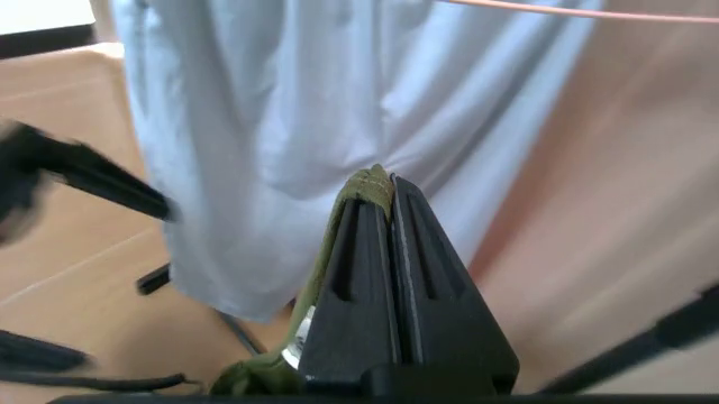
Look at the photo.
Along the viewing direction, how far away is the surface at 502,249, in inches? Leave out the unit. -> 27.4
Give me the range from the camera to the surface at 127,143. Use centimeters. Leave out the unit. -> 120.6
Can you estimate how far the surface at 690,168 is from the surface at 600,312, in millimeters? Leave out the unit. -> 292
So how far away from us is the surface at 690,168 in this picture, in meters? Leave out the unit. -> 0.460
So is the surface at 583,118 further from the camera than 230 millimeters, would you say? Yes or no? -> Yes
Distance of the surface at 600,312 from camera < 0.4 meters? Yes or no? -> No
